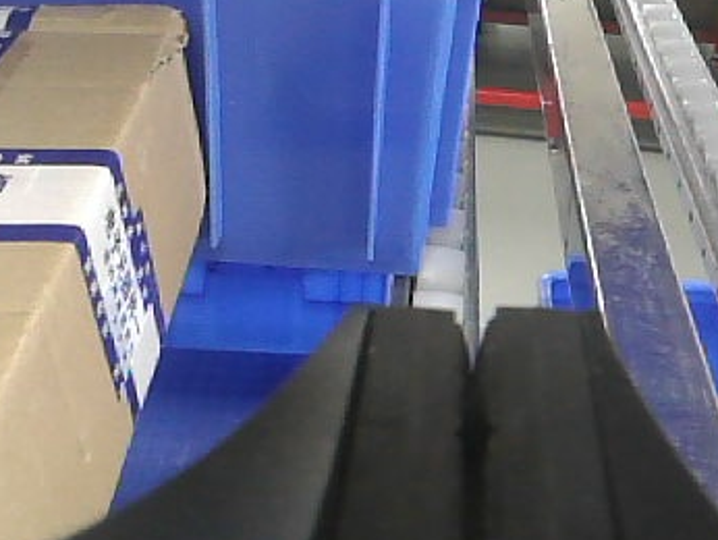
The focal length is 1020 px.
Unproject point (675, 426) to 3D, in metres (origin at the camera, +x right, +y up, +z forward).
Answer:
(0.115, -0.057, 0.373)

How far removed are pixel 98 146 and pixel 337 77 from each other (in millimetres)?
105

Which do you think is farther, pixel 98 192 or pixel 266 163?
pixel 266 163

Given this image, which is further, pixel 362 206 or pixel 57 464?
pixel 362 206

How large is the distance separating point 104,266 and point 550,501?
0.824 feet

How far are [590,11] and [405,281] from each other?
0.320 meters

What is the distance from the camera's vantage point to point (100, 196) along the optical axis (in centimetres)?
31.1

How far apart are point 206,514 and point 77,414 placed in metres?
0.236

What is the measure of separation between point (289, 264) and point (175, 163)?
0.084 m

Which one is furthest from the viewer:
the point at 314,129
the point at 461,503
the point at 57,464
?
the point at 314,129

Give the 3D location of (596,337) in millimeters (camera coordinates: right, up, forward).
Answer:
(25, -7, 109)

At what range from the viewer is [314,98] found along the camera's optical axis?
398 mm

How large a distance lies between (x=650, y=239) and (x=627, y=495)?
393 millimetres

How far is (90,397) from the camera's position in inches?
12.31

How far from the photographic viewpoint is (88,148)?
32.3cm

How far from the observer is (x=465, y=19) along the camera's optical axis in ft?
1.302

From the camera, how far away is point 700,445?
1.203 feet

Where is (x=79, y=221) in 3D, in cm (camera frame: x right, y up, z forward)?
(-7.8, 1.4, 29.8)

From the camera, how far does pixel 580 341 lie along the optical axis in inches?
4.24

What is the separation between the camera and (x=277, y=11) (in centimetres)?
37.6

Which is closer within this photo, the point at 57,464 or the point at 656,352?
the point at 57,464

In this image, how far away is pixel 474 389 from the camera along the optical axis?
0.102 metres

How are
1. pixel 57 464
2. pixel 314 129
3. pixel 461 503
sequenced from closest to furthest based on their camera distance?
pixel 461 503, pixel 57 464, pixel 314 129
